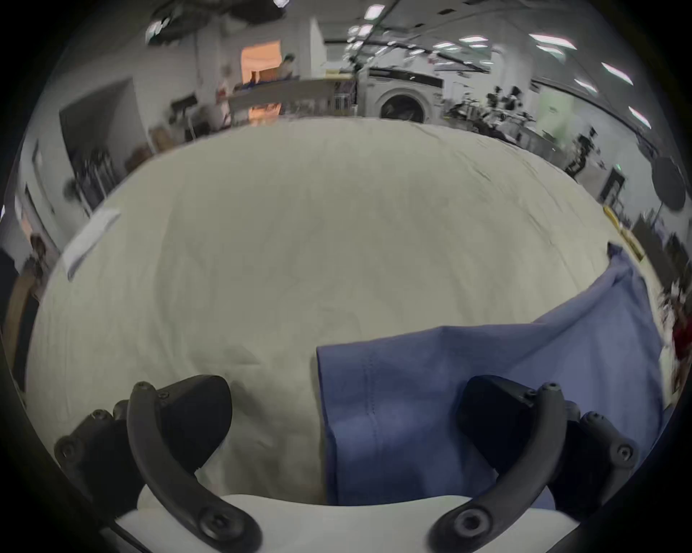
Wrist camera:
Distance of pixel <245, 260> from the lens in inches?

4.3 inches.

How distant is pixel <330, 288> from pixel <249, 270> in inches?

My estimate is 1.9 inches.

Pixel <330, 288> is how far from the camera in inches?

Estimated at 3.9 inches.

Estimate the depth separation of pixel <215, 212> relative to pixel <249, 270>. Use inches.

Around 1.4 inches, I think.

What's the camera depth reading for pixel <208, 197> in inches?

That's 6.3 inches.

